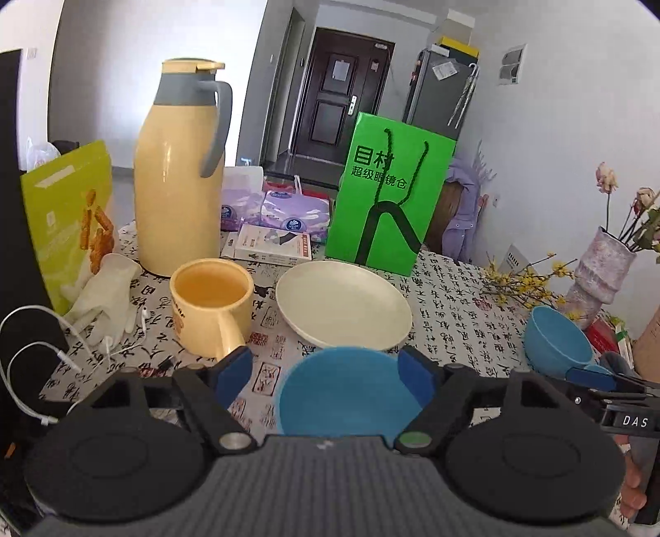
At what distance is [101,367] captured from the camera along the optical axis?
0.260 metres

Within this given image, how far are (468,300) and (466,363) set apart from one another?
0.185 metres

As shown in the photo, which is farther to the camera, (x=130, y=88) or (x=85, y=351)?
(x=130, y=88)

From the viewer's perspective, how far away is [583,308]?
53.8cm

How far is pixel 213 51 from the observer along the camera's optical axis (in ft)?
6.481

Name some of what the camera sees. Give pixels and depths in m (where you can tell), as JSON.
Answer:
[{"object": "green paper bag", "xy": [390, 190], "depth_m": 0.497}, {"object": "white glove", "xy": [107, 298], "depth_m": 0.313}, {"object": "cream plate", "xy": [344, 303], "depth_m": 0.461}, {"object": "blue bowl", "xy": [349, 392], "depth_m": 0.291}, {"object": "yellow thermos", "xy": [179, 174], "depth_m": 0.346}, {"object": "yellow mug", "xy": [212, 305]}]

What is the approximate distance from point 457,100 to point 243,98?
196.9cm

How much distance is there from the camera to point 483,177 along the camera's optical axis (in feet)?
6.526

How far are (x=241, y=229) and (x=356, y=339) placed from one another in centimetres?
29.2

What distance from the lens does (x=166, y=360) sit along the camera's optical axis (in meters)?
0.291

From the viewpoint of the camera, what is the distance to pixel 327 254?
56.7cm

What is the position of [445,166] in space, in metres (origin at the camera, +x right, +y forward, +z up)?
(0.197, 0.464, 0.181)

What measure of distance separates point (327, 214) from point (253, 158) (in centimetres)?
280.5

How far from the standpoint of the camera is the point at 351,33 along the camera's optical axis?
3440 millimetres

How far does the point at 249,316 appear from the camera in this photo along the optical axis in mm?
334

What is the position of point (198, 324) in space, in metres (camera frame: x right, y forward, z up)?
(-0.126, 0.284, -0.048)

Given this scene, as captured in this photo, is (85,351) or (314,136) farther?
(314,136)

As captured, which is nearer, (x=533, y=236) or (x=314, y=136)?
(x=533, y=236)
